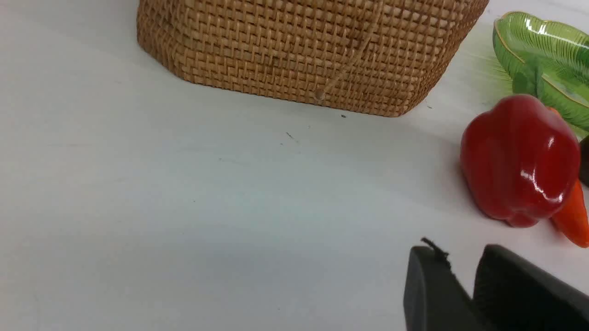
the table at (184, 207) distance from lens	238 mm
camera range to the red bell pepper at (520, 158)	289 mm
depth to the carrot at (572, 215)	312 mm
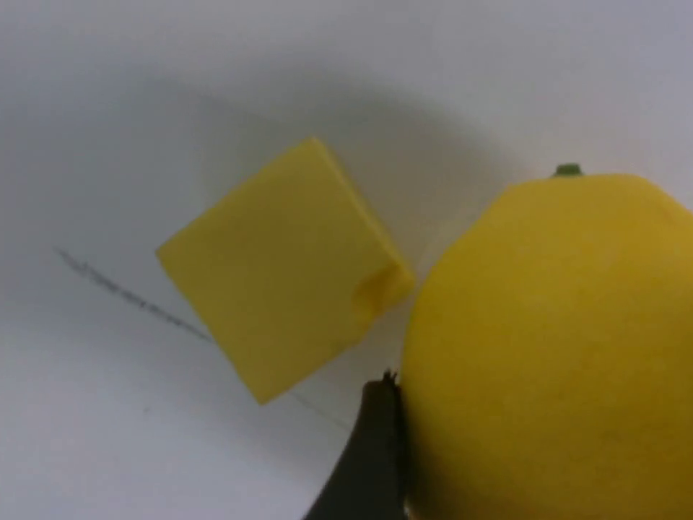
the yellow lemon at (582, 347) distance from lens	81 mm
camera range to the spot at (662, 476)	75 mm
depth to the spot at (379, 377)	150 mm
